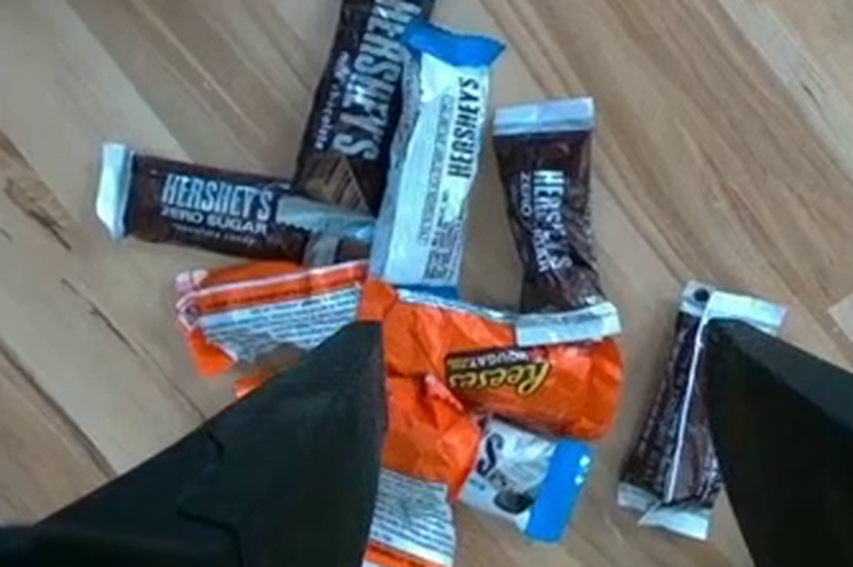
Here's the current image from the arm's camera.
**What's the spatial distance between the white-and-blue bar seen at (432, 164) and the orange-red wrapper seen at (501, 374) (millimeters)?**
About 67 millimeters apart.

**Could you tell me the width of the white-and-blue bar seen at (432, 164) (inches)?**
It measures about 1 inch.

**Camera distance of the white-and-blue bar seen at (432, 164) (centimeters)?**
Its depth is about 25 centimeters.

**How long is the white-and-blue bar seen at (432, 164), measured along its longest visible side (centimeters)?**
8 centimeters end to end.

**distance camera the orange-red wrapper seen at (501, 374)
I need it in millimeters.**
The camera is 255 millimeters from the orange-red wrapper seen at (501, 374).

